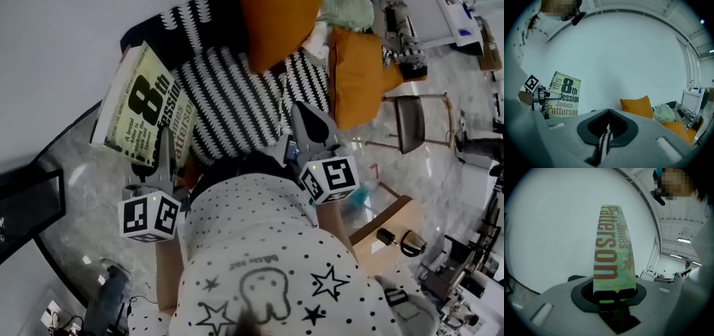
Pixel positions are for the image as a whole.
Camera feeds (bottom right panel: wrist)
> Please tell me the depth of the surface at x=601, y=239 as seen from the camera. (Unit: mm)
About 77 mm
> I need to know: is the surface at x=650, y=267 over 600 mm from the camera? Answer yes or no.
Yes
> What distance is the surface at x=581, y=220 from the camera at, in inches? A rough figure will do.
About 14 in
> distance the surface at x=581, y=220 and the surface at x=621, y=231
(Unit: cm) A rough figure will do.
About 43 cm
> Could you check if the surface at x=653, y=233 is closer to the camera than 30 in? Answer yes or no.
No
